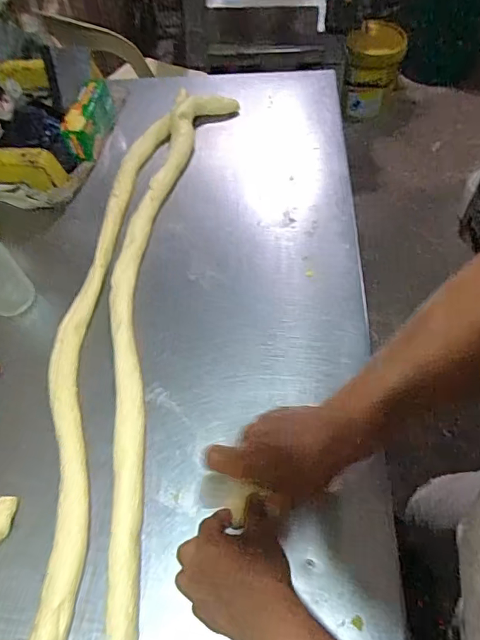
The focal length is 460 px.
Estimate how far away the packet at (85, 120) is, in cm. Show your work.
Opposite edges: (107, 84), (72, 153)
Physical size ≈ 14.6 cm
Apparent size = √((107 - 72)² + (153 - 84)²) = 77 px
Distance from the camera = focal length × physical size / apparent size = 460 × 14.6 / 77 = 87.2 cm
